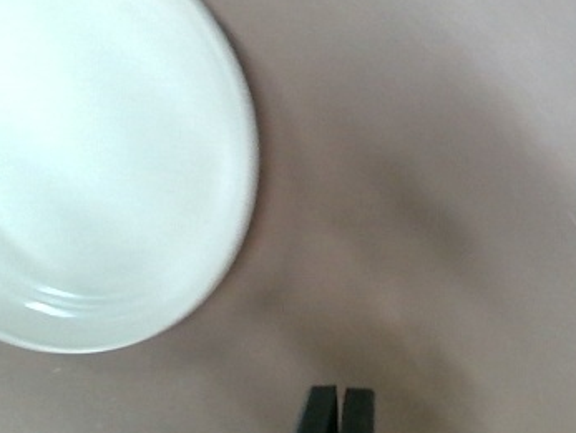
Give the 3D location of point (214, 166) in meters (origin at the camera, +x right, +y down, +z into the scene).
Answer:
(-0.033, -0.023, 0.306)

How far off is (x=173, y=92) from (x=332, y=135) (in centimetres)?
7.6

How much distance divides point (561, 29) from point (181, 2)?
0.541 ft

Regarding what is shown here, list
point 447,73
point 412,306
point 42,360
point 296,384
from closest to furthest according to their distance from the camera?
point 447,73 < point 412,306 < point 296,384 < point 42,360

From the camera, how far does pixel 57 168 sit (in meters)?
0.33

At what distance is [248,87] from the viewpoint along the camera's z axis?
0.30 metres

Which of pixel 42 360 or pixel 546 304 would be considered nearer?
pixel 546 304

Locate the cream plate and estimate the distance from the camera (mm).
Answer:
(52, 126), 329 mm

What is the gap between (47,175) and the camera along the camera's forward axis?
0.34 metres

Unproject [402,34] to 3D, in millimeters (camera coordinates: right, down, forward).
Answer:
(51, -81, 279)

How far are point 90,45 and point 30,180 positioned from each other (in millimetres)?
75

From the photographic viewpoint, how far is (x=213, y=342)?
33.6cm

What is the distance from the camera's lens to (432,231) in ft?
0.96

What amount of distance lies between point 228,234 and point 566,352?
16.7 cm

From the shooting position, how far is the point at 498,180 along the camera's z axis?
28.0cm

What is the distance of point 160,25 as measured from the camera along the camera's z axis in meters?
0.30

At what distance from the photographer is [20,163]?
33.8cm

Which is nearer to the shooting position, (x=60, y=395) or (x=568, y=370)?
(x=568, y=370)
